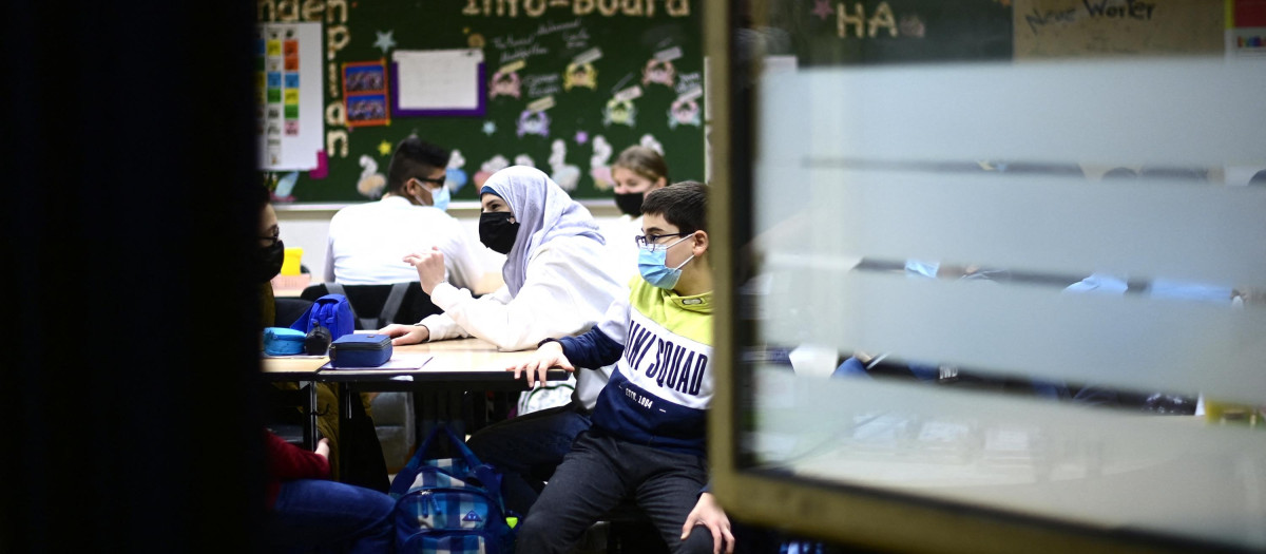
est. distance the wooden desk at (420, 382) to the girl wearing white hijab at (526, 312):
1.2 feet.
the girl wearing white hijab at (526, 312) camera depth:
12.1 feet.
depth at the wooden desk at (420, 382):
11.3 feet.
